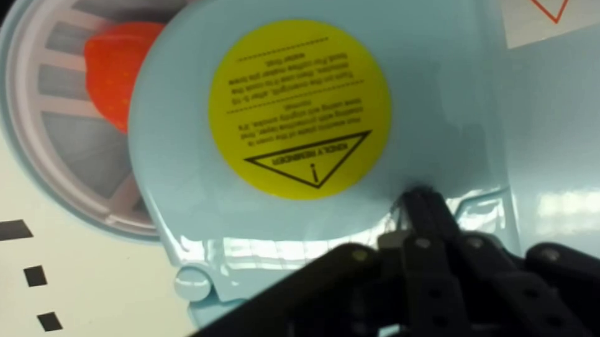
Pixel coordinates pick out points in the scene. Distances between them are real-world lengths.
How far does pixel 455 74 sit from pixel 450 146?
0.084ft

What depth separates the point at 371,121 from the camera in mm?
161

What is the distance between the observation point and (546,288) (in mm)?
96

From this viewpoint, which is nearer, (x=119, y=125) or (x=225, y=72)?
(x=225, y=72)

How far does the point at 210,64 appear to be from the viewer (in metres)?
0.159

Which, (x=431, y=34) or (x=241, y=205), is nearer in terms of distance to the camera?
(x=431, y=34)

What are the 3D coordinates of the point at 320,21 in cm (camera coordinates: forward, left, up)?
(15.1, -0.7, 4.9)

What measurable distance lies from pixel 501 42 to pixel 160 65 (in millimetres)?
119

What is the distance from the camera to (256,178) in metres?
0.171

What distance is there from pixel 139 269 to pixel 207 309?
0.863 feet

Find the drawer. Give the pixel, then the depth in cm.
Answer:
[20, 133], 19.3 cm

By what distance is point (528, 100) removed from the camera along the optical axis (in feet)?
0.522

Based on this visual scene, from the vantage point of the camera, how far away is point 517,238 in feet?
0.574

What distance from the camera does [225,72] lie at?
160 millimetres

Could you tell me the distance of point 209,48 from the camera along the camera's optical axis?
15.7 centimetres

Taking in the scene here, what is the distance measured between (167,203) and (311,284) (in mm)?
89

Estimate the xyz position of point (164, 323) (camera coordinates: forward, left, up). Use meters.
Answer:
(0.449, 0.129, -0.148)

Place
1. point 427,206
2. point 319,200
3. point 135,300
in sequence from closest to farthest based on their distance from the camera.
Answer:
point 427,206, point 319,200, point 135,300
